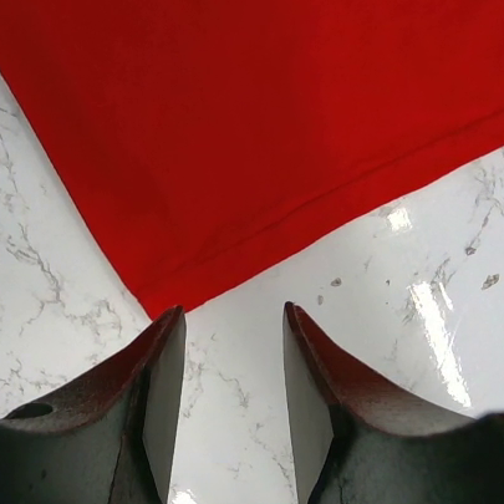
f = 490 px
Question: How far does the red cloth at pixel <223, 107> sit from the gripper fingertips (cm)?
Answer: 8.9

